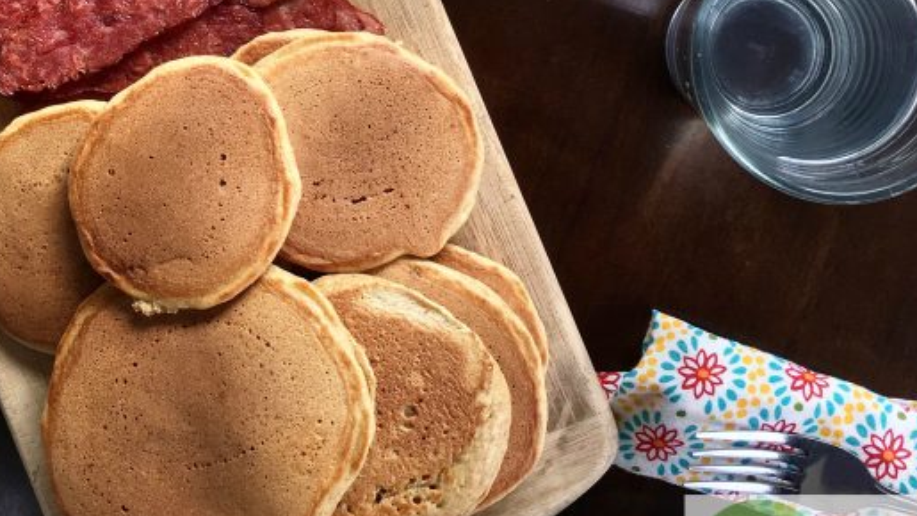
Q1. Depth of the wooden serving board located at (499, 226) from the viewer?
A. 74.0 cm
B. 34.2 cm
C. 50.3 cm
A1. A

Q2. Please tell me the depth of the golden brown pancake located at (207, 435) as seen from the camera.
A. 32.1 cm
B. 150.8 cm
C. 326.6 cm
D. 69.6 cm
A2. D

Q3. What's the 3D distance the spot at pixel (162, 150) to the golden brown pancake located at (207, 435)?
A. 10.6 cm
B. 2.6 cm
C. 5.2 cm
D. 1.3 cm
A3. A

